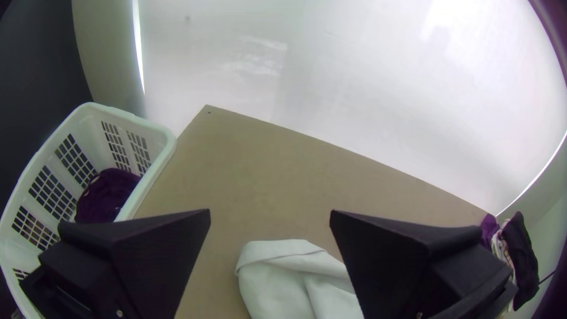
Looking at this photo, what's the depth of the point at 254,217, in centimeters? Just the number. 31.5
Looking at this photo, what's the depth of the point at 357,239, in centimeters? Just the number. 7.9
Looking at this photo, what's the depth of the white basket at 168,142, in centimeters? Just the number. 36.4
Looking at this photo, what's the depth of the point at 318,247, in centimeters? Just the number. 27.8
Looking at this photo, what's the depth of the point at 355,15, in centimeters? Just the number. 32.7
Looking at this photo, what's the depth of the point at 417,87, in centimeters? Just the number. 38.8
